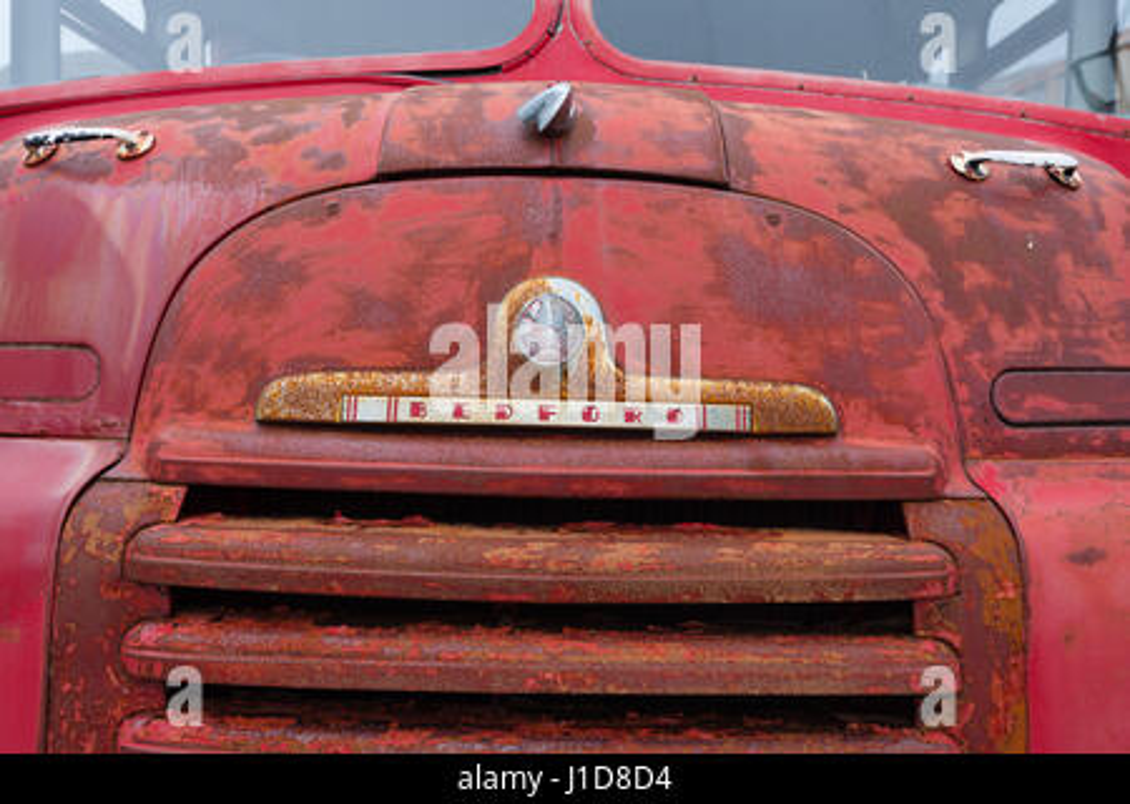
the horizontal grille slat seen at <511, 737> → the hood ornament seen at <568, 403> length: 28.8 centimeters
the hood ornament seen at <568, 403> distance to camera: 99.0 centimeters
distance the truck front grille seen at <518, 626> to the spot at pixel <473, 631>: 4.1 centimeters
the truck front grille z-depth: 98.7 centimeters
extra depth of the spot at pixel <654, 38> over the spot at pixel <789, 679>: 45.7 centimeters
